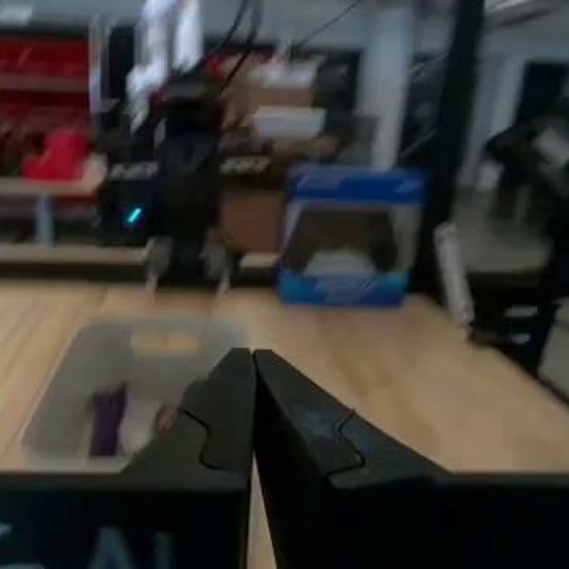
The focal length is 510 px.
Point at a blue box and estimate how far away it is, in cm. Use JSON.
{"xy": [354, 207], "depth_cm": 70.0}
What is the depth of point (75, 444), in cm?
38.1
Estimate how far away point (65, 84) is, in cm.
421.0
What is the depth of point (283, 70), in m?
2.72
